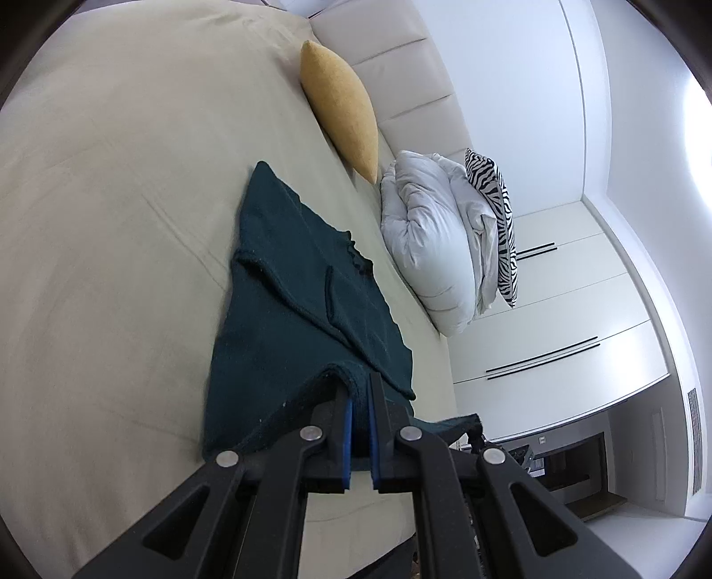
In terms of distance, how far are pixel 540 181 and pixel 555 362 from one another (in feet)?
4.927

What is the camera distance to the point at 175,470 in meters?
0.117

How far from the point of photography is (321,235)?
0.387 metres

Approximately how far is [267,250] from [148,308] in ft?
0.460

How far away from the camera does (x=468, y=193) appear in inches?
29.49

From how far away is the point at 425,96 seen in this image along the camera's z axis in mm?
1232

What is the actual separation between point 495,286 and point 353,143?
701 millimetres

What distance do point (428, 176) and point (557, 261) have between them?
5.708ft

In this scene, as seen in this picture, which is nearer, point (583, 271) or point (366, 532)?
point (366, 532)

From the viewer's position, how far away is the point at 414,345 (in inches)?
28.56

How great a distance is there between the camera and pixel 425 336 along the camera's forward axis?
88.0 cm

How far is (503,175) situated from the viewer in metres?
1.796

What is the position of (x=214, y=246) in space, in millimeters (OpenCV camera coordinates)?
(-118, -50, 200)

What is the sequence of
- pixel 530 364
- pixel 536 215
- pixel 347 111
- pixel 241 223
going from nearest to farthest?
pixel 241 223
pixel 347 111
pixel 530 364
pixel 536 215

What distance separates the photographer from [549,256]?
1.836 meters

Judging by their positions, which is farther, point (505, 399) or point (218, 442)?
point (505, 399)

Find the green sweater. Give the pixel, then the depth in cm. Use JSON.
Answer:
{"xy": [285, 311], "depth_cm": 26.4}

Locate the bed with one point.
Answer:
(111,222)

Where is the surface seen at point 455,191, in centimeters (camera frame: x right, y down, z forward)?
(31.7, -37.3, 78.9)
